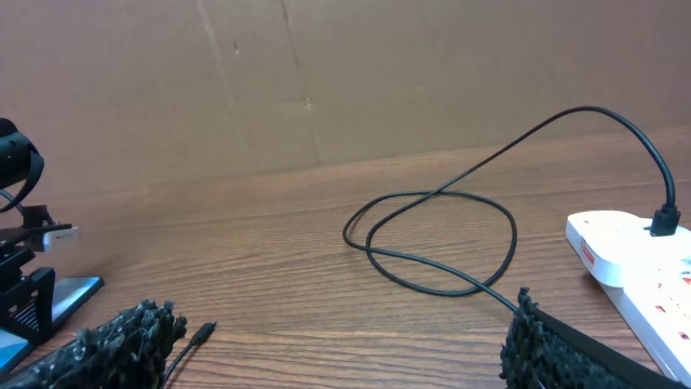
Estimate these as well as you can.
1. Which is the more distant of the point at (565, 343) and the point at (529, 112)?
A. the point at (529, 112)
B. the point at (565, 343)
A. the point at (529, 112)
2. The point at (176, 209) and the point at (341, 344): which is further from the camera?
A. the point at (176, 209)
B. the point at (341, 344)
A. the point at (176, 209)
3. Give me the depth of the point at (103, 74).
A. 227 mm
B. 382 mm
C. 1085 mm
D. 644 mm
D. 644 mm
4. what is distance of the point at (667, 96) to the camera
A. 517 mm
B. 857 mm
A. 517 mm
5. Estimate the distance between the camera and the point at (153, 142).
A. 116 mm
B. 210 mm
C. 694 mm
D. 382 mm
C. 694 mm
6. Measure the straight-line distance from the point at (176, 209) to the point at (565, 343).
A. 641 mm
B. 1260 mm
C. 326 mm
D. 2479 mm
A. 641 mm
